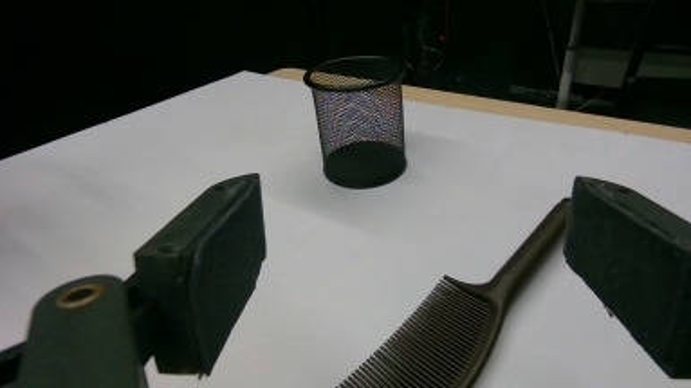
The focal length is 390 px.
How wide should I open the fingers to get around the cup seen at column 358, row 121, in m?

0.075 metres

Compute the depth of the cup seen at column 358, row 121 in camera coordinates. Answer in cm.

32.7 centimetres

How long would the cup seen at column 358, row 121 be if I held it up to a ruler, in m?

0.126 metres

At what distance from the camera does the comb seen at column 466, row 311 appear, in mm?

228 millimetres

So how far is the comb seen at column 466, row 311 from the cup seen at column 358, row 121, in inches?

6.8 inches

